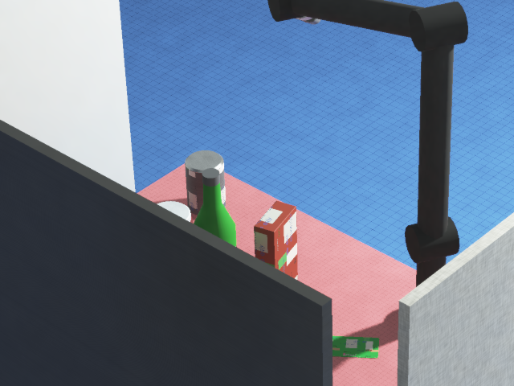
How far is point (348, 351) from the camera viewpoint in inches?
121.93

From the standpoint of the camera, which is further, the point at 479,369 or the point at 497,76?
the point at 497,76

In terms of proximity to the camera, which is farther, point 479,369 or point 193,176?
point 193,176

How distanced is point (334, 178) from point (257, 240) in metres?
1.720

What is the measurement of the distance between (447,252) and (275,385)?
0.674m

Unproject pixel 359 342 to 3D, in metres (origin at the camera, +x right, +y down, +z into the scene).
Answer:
(0.179, 0.260, 3.115)

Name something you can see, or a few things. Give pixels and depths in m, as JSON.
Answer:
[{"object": "card", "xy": [355, 346], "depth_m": 3.105}]

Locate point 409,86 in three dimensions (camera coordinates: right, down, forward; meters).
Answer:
(0.445, -0.310, 5.193)

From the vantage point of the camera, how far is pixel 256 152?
16.212ft

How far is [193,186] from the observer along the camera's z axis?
339.0cm

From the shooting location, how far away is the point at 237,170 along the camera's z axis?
4.872m

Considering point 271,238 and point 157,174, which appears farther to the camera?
point 157,174

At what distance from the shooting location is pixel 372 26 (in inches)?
115.03

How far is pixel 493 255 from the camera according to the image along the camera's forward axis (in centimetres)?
262.1

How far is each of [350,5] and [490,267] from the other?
0.566m

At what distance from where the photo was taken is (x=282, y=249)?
124.07 inches

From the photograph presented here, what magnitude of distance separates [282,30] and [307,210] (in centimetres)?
93.2

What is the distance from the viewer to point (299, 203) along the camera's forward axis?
4.742 metres
